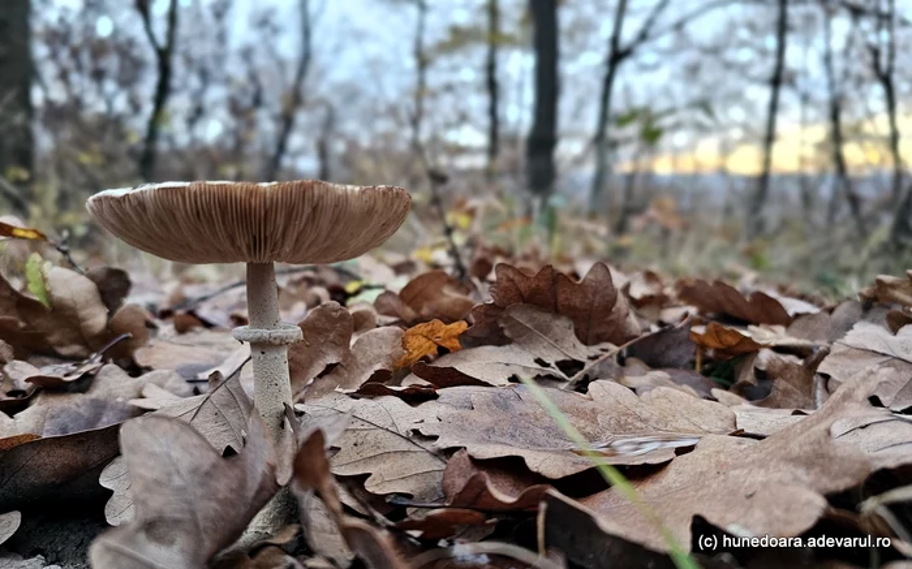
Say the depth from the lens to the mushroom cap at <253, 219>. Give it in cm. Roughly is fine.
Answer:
29 cm.
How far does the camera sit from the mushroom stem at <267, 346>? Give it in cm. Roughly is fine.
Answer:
33 cm.
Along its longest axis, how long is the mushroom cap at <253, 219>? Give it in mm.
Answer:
113 mm.
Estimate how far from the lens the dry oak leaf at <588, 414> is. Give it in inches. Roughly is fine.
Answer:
13 in.
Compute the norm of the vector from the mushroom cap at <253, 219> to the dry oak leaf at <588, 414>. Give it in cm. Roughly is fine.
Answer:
15 cm.
